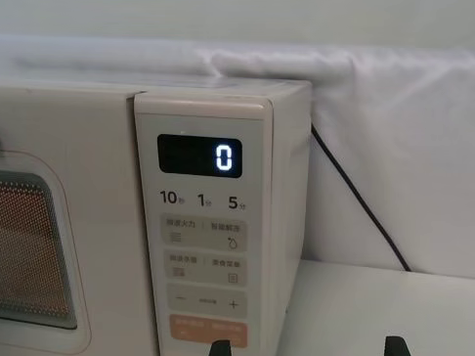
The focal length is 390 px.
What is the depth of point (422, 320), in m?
0.457
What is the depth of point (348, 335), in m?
0.424
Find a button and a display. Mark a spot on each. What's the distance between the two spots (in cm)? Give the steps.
Button: pixel (206, 300), depth ~ 27.1 cm
Display: pixel (183, 154), depth ~ 23.3 cm
Offset in the image plane ~ 9.7 cm
Depth offset = 27.1 - 23.3 = 3.8 cm
Total distance = sqrt(offset in the image plane**2 + depth offset**2) = sqrt(9.7**2 + 3.8**2) = 10.4 cm
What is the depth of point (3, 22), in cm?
62.1
